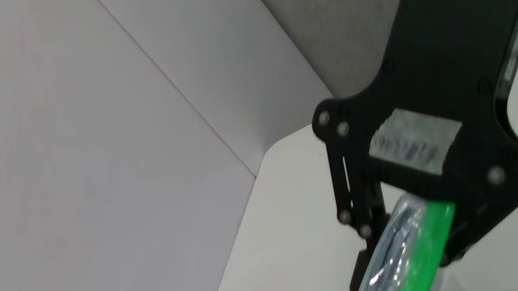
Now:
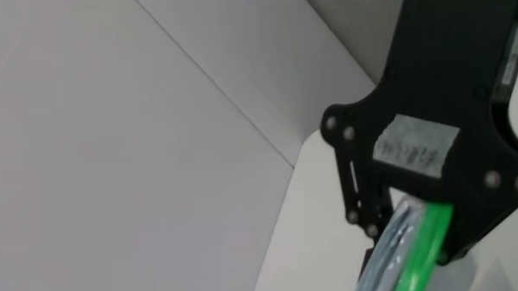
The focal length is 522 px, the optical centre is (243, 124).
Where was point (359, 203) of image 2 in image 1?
[351, 203]
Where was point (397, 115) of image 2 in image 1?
[395, 109]
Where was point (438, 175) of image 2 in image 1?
[439, 172]
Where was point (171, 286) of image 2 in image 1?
out of view
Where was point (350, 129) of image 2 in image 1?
[345, 124]
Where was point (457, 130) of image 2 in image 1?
[459, 124]
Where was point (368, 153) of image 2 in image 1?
[363, 149]
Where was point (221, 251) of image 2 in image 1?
[182, 261]
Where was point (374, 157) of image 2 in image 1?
[371, 154]
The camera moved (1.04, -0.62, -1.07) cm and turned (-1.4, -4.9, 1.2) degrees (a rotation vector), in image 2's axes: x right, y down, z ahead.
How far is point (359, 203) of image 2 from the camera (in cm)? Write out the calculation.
In image 1: (351, 203)
Lens distortion: small
Without the rotation = (351, 203) rotated by (1.4, 4.9, -1.2) degrees = (400, 189)
Shift in x = 400 - 359 = 41 px
Pixels from centre = 400 - 243 = 157 px
Depth = (focal length × move right - pixels from centre × move ahead) / shift = (522 × 1.04 - 157 × (-1.07)) / 41 = (542.88 - (-167.99)) / 41 = 710.87 / 41 = 17.3 cm
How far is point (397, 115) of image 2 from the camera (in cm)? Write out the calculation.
In image 1: (395, 109)
Lens distortion: small
Without the rotation = (395, 109) rotated by (1.4, 4.9, -1.2) degrees = (444, 92)
Shift in x = 444 - 397 = 47 px
Pixels from centre = 444 - 243 = 201 px
Depth = (focal length × move right - pixels from centre × move ahead) / shift = (522 × 1.04 - 201 × (-1.07)) / 47 = (542.88 - (-215.07)) / 47 = 757.95 / 47 = 16.1 cm
